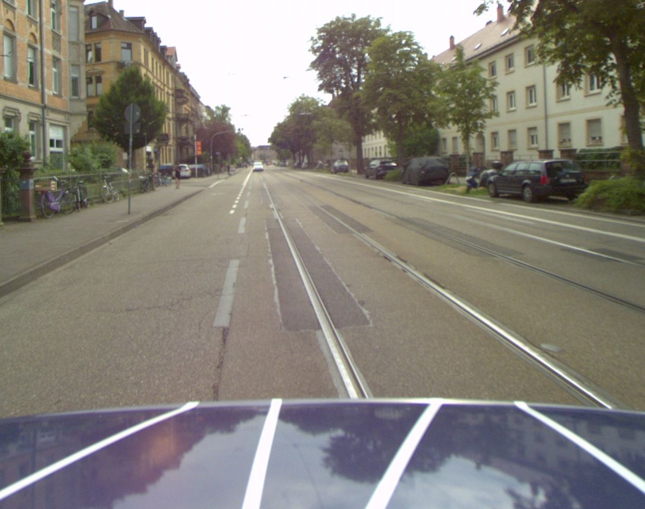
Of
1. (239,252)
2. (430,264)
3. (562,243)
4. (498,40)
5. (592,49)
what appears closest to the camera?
(430,264)

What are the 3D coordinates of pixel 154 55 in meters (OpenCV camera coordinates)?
(-20.12, -23.52, 51.91)

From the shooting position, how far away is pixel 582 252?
8861 millimetres

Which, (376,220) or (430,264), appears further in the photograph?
(376,220)

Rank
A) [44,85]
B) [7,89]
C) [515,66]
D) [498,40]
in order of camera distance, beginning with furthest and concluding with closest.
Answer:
[498,40], [515,66], [44,85], [7,89]

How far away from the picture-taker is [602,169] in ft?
68.8

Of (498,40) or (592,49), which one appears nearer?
(592,49)

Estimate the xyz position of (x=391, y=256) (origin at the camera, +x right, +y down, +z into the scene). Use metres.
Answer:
(1.18, -0.02, 8.79)

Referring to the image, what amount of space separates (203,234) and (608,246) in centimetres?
833

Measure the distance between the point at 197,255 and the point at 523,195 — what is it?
12.6 metres

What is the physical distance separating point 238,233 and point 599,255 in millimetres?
7108

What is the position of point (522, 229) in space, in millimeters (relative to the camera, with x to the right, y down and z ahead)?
(4603, -665, 11673)

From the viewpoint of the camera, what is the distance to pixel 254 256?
8458mm

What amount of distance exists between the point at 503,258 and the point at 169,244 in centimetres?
654

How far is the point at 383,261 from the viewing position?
27.9ft

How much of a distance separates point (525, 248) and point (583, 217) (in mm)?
6186

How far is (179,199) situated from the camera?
20843mm

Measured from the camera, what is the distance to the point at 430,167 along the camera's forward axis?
27042mm

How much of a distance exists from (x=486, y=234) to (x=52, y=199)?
11324 millimetres

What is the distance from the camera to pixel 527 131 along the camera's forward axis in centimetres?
3569

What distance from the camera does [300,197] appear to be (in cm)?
2213

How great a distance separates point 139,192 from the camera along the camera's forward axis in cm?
2315

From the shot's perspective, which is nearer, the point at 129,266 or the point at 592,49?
the point at 129,266
